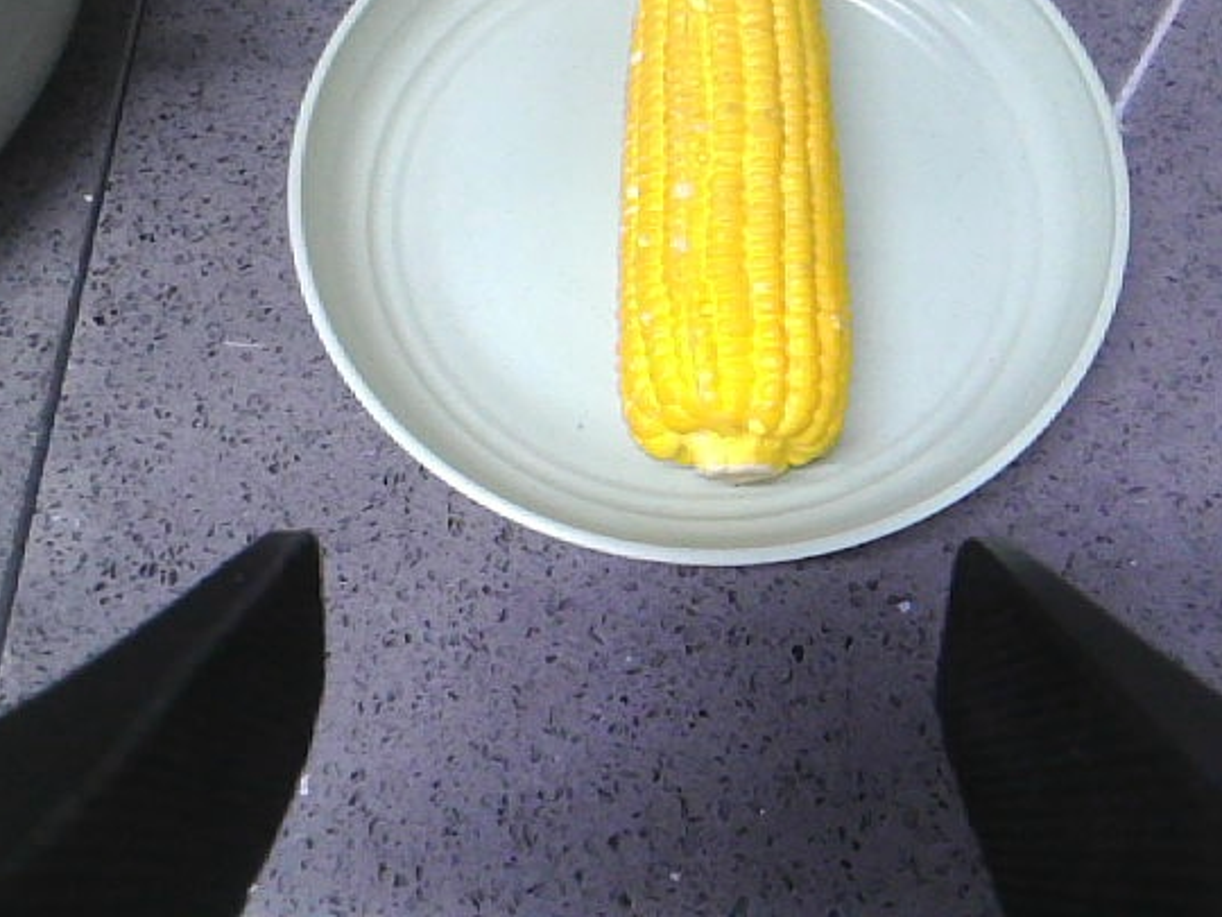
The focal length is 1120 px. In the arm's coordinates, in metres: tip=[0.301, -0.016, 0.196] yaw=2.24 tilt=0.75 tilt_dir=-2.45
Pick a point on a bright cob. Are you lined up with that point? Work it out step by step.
Bright cob: at (732, 236)
Going straight down, the gripper lands at: (639, 701)
Gap right in the image ~ 0.016 m
Gap up in the image ~ 0.088 m
Image right, in the arm's axes = (cos(yaw), sin(yaw)) = (cos(2.24), sin(2.24)) = (-0.620, 0.784)
Image up, in the arm's axes = (-sin(yaw), cos(yaw)) = (-0.784, -0.620)
Move = gap right * image right + gap up * image up = 0.016 * (-0.620, 0.784) + 0.088 * (-0.784, -0.620) = (-0.079, -0.042) m
Target = tip + move = (0.301, -0.016) + (-0.079, -0.042) = (0.222, -0.058) m
Length of the move = sqrt((-0.079)**2 + (-0.042)**2) = 0.089 m
Lined up (within 0.02 m)? 0.089 >= 0.02, so no
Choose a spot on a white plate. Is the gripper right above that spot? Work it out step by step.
White plate: at (455, 148)
Going straight down, the gripper lands at: (639, 701)
Gap right in the image ~ -0.050 m
Gap up in the image ~ 0.134 m
Image right, in the arm's axes = (cos(yaw), sin(yaw)) = (cos(2.24), sin(2.24)) = (-0.620, 0.784)
Image up, in the arm's axes = (-sin(yaw), cos(yaw)) = (-0.784, -0.620)
Move = gap right * image right + gap up * image up = -0.050 * (-0.620, 0.784) + 0.134 * (-0.784, -0.620) = (-0.074, -0.122) m
Target = tip + move = (0.301, -0.016) + (-0.074, -0.122) = (0.227, -0.138) m
Length of the move = sqrt((-0.074)**2 + (-0.122)**2) = 0.143 m
Lined up (within 0.02 m)? 0.143 >= 0.02, so no
